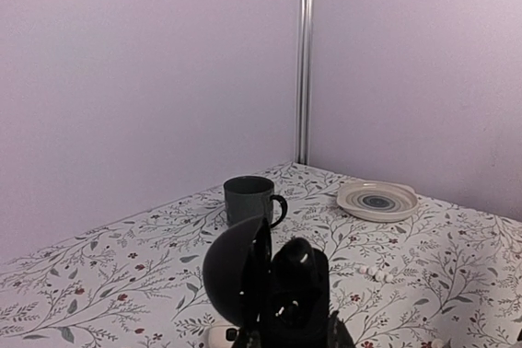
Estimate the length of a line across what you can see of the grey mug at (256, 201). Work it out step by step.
Physical size ~ 10.5 cm
Edges: (225, 201), (285, 201)
Size in the image = 285 - 225 = 60 px
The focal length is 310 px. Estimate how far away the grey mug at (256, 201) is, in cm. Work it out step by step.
Depth = focal length * physical size / size in the image = 310 * 10.5 / 60 = 54.2 cm
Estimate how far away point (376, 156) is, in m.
0.861
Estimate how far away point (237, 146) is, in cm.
80.3
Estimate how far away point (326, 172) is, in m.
0.905
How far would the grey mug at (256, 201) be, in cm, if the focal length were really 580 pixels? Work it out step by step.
Depth = focal length * physical size / size in the image = 580 * 10.5 / 60 = 101.5 cm
